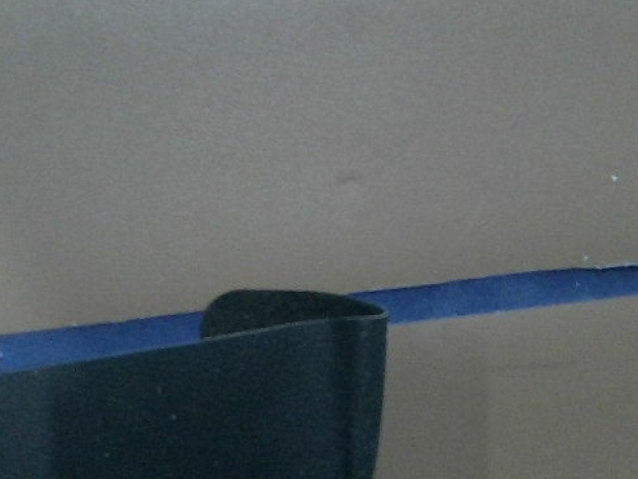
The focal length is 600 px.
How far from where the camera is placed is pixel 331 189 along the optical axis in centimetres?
16.3

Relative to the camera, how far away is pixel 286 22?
159 millimetres

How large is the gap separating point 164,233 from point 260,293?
0.102ft

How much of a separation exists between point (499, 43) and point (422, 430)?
0.109m

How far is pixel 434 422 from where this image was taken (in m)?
0.169

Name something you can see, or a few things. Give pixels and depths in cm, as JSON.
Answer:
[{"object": "black mat", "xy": [133, 435], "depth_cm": 14.8}]

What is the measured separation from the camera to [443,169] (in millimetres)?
164

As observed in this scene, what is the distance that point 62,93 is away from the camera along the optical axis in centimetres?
15.8

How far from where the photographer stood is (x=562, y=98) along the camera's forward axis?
0.164m

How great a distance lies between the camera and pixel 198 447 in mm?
152

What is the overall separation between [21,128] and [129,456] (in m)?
0.091

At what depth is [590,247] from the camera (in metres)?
0.167

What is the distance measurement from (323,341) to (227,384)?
0.027 m

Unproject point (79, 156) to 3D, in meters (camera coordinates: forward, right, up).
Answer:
(0.160, -0.065, 0.022)

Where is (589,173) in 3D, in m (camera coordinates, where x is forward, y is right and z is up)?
(0.166, 0.074, 0.018)
